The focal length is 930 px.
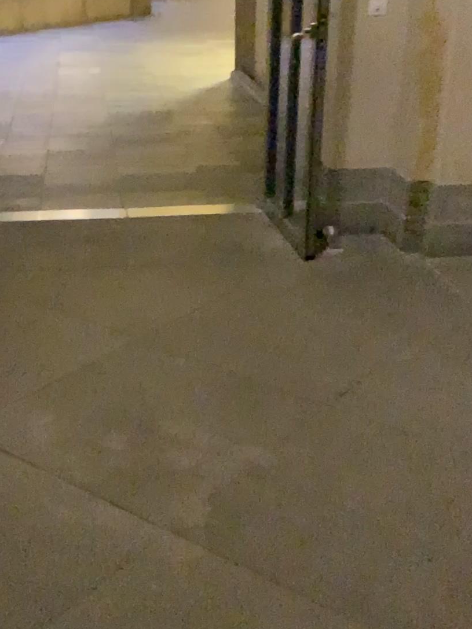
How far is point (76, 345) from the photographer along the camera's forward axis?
344cm

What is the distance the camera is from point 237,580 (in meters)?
2.28

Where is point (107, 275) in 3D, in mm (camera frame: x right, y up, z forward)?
(-569, 171, 4072)

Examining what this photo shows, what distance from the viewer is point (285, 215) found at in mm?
4841

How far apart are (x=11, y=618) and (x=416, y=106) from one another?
2994 millimetres

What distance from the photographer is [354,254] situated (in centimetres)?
437

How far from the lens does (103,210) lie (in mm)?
4916

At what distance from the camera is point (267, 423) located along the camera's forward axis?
295cm

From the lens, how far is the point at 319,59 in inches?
177

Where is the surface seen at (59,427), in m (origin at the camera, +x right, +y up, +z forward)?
(-0.55, -0.35, 2.90)

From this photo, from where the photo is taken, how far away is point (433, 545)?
7.92ft

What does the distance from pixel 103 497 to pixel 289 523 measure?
519mm

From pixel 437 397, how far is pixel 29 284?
1827 mm

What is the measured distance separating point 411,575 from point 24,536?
98 centimetres

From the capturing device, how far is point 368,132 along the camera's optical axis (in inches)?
175

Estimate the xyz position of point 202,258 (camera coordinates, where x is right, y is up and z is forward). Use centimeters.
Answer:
(-15, 26, 430)
